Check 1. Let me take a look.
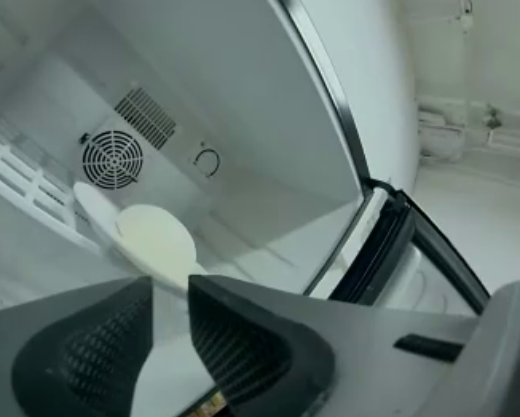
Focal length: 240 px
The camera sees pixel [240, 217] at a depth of 0.34 m.
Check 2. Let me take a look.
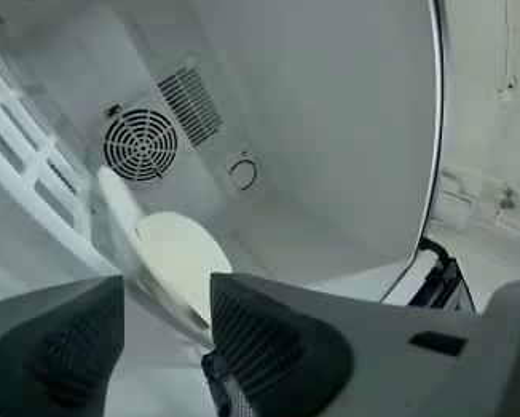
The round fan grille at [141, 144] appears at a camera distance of 0.21 m.
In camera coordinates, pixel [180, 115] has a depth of 0.23 m.
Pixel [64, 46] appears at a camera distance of 0.13 m.
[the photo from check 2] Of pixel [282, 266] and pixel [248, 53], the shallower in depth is pixel [248, 53].
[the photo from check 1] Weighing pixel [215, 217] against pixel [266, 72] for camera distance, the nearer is pixel [266, 72].
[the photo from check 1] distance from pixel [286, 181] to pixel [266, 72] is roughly 0.17 m
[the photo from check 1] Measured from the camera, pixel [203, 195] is 0.37 m away.
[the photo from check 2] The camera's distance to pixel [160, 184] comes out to 0.26 m.
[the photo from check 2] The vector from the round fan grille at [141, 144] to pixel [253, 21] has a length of 0.16 m.
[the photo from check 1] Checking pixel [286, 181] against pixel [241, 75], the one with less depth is pixel [241, 75].
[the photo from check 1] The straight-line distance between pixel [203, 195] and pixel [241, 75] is 0.22 m.
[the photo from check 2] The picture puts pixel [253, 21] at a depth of 0.16 m.
